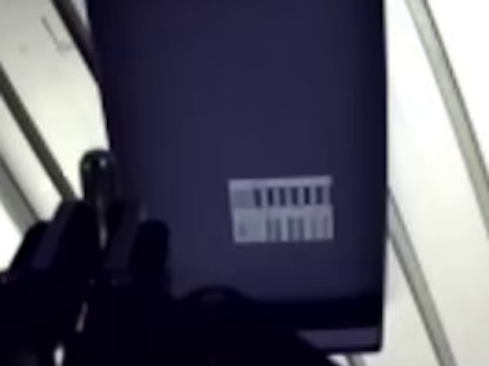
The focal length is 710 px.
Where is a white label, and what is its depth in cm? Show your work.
Position in the image: (280, 208)
Opposite edges: (230, 212), (333, 208)
Apparent size = √((333 − 230)² + (212 − 208)²) = 103 px
Physical size ≈ 5.1 cm
Depth = focal length × physical size ÷ apparent size = 710 × 5.1 ÷ 103 = 35.2 cm
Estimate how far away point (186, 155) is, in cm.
34.2
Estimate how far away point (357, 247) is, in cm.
35.5
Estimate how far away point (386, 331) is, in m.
0.386
